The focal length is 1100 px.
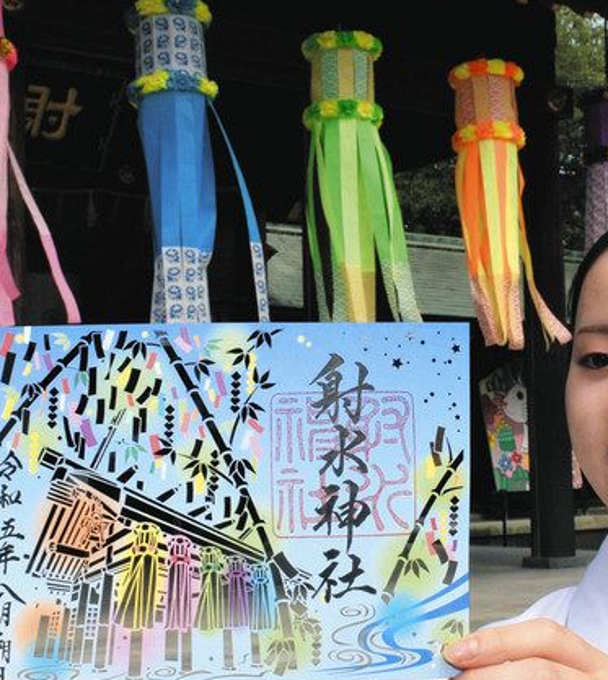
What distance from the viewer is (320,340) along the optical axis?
960 mm

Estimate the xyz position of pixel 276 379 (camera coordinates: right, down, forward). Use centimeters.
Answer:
(-2, 3, 97)

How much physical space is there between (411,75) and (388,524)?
610 cm

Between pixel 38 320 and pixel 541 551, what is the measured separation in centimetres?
435

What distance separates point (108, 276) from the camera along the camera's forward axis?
9.08m

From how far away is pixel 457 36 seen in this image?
6822 mm

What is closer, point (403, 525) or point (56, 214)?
point (403, 525)

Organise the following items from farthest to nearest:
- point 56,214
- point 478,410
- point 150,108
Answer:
1. point 478,410
2. point 56,214
3. point 150,108

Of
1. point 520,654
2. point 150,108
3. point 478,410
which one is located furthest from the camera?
point 478,410

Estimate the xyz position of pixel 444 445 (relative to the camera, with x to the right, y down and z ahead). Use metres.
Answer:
(0.12, 0.09, 0.95)

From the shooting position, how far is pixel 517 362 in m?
11.0

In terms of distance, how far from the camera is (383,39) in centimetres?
664

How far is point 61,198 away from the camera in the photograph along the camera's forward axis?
8.80 meters

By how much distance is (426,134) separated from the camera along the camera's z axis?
8213 mm

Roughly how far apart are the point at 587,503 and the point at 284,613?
11945 millimetres

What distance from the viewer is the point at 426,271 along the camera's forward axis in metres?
12.1

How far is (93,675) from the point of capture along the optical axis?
0.92 meters

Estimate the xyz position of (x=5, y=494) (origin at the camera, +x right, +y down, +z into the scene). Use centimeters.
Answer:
(-26, 14, 97)

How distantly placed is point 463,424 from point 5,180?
4.31 metres

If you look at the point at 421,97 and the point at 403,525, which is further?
the point at 421,97

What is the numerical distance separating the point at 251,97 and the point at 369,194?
2.64 meters

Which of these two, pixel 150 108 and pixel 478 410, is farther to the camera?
pixel 478 410

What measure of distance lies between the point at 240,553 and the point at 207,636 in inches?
2.9
